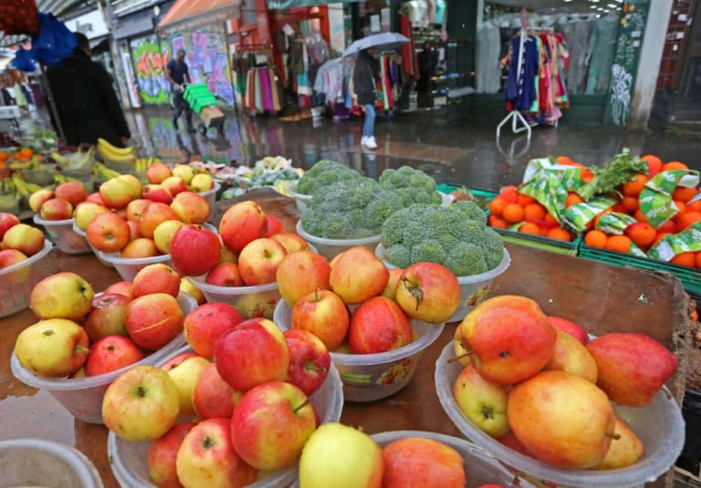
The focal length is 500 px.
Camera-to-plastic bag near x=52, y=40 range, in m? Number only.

3.66

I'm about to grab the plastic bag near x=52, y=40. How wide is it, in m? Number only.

0.37

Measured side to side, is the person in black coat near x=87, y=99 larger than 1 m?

no

